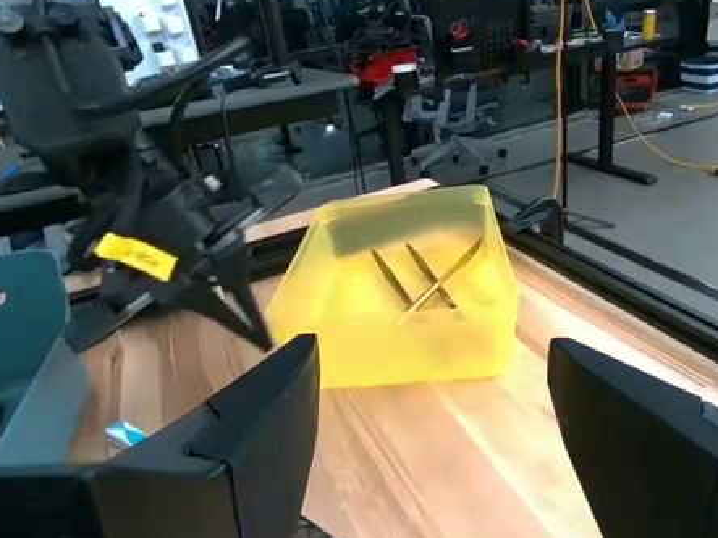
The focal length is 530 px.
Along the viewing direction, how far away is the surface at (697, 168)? Approx. 294.9 cm.
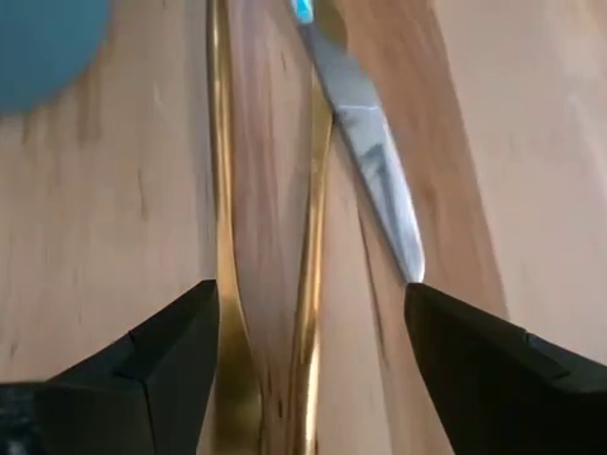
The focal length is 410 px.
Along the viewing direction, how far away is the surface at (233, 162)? Approx. 14.8 cm.
